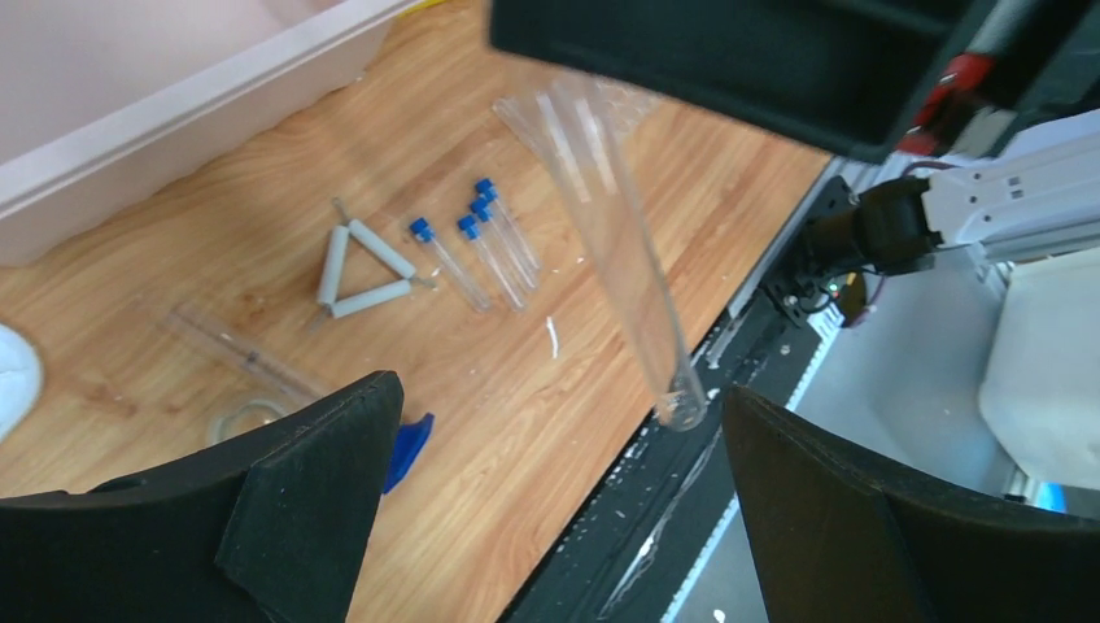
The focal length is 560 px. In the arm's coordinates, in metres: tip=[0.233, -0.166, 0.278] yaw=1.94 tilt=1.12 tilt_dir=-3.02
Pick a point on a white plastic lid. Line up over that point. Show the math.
White plastic lid: pixel (21, 366)
Where the gripper would land: (382, 407)
Error right in the picture ≈ -0.190 m
Error up in the picture ≈ 0.013 m
Picture right, in the arm's axes = (cos(yaw), sin(yaw)) = (cos(1.94), sin(1.94)) = (-0.361, 0.933)
Picture up, in the arm's axes = (-sin(yaw), cos(yaw)) = (-0.933, -0.361)
Move = error right * picture right + error up * picture up = -0.190 * (-0.361, 0.933) + 0.013 * (-0.933, -0.361) = (0.056, -0.182) m
Target = tip + move = (0.233, -0.166) + (0.056, -0.182) = (0.289, -0.348) m
Distance to move = sqrt(0.056^2 + (-0.182)^2) = 0.190 m
Already lined up (within 0.02 m)? 0.190 >= 0.02, so no
